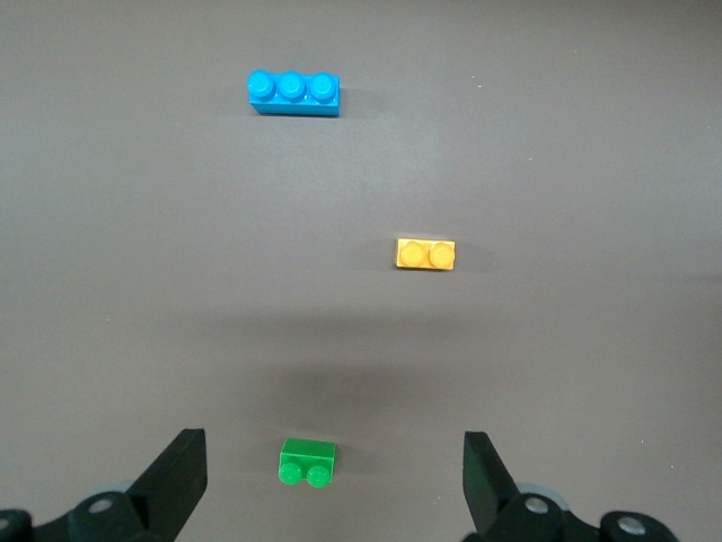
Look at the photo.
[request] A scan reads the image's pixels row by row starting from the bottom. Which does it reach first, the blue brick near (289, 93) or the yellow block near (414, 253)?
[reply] The yellow block.
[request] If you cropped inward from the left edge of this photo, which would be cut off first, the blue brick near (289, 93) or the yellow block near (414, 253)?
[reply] The blue brick.
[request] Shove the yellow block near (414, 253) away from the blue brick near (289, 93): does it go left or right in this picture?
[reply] Right.
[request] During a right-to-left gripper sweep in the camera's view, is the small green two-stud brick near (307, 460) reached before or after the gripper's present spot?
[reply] After.
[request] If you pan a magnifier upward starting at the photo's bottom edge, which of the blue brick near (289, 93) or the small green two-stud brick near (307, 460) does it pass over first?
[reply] The small green two-stud brick.
